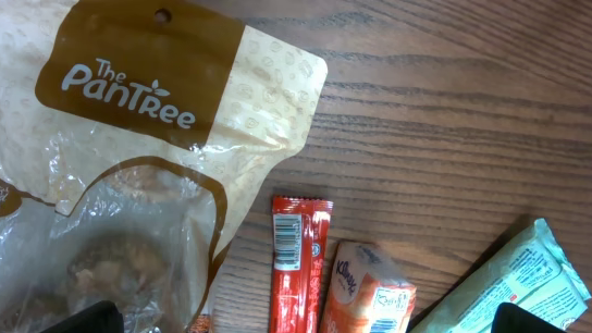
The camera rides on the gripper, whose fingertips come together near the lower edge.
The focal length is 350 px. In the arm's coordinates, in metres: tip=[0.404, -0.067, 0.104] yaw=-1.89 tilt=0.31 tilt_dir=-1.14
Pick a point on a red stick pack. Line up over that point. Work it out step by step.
Red stick pack: at (299, 213)
Where the gripper would land: (255, 210)
Offset right in the picture ≈ 0.022 m
Offset up in the picture ≈ -0.001 m
Picture right, in the arm's axes = (cos(yaw), sin(yaw)) = (cos(-1.89), sin(-1.89)) = (-0.314, -0.949)
Picture up, in the arm's axes = (-sin(yaw), cos(yaw)) = (0.949, -0.314)
Move = offset right × picture right + offset up × picture up = 0.022 × (-0.314, -0.949) + (-0.001) × (0.949, -0.314) = (-0.008, -0.021) m
Target = tip + move = (0.404, -0.067) + (-0.008, -0.021) = (0.396, -0.088) m
Length of the move = √((-0.008)² + (-0.021)²) = 0.022 m
Lined up before moving (within 0.02 m)? 0.022 ≥ 0.02, so no
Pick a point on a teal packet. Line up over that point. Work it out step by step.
Teal packet: at (527, 278)
Where the gripper would land: (255, 210)
Offset right in the picture ≈ 0.169 m
Offset up in the picture ≈ -0.048 m
Picture right, in the arm's axes = (cos(yaw), sin(yaw)) = (cos(-1.89), sin(-1.89)) = (-0.314, -0.949)
Picture up, in the arm's axes = (-sin(yaw), cos(yaw)) = (0.949, -0.314)
Move = offset right × picture right + offset up × picture up = 0.169 × (-0.314, -0.949) + (-0.048) × (0.949, -0.314) = (-0.099, -0.145) m
Target = tip + move = (0.404, -0.067) + (-0.099, -0.145) = (0.305, -0.212) m
Length of the move = √((-0.099)² + (-0.145)²) = 0.176 m
Lined up before moving (within 0.02 m)? 0.176 ≥ 0.02, so no
